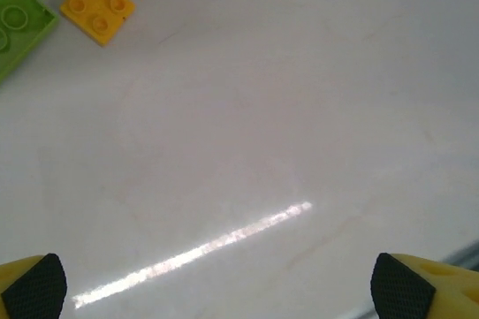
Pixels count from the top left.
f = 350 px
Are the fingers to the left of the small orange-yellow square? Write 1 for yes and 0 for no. 0
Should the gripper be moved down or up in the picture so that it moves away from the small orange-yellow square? down
